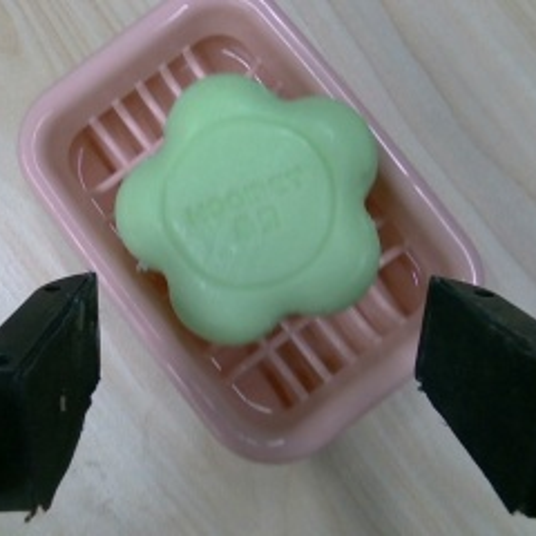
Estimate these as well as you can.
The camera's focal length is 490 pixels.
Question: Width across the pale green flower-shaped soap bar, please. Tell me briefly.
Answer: About 5.7 centimetres across.

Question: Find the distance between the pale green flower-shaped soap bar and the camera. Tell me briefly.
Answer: Roughly 10.9 centimetres from the viewpoint.

